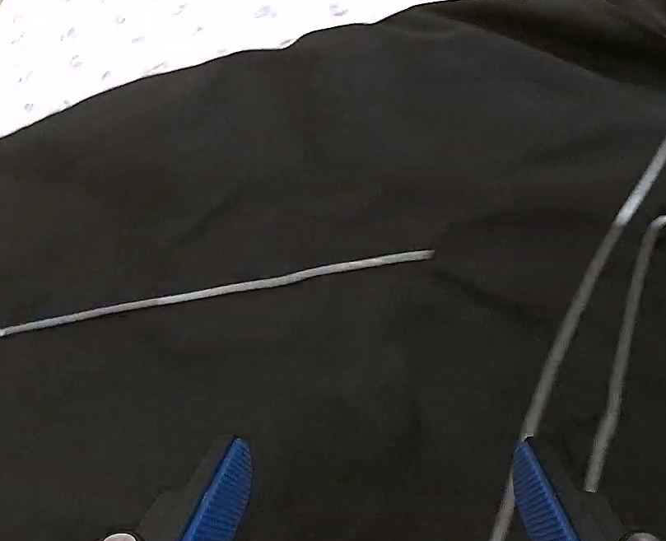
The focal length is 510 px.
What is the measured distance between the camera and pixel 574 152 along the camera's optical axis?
196mm

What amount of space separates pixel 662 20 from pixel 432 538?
268 millimetres

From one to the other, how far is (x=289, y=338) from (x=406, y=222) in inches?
2.41

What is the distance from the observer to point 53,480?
6.47 inches

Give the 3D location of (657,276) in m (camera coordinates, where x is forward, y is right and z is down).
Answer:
(0.173, 0.128, 0.001)

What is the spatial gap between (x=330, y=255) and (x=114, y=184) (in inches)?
4.10

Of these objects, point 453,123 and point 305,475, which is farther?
point 453,123

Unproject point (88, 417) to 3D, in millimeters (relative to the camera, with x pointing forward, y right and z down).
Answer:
(171, -94, 53)

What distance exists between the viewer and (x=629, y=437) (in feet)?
0.50

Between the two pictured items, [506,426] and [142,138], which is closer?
[506,426]

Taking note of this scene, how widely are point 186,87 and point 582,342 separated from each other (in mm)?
204

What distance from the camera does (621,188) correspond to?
0.19 m

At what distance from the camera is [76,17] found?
0.28m

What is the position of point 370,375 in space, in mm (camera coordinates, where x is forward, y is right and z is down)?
(168, 12, 35)

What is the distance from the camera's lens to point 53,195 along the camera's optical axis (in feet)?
0.69

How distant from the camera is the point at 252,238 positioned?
7.63 inches

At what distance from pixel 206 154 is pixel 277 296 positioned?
73 millimetres

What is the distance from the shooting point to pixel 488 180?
7.64 inches

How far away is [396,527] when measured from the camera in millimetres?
148

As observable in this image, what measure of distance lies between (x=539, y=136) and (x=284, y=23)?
5.75 inches
